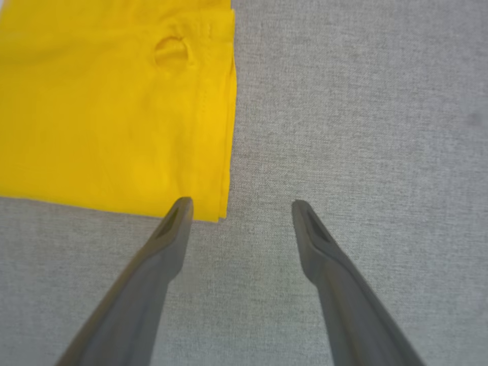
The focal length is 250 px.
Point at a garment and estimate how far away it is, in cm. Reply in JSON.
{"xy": [63, 117], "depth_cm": 13.3}
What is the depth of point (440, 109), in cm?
13.8
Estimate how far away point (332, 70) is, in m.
0.138
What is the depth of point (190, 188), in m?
0.128
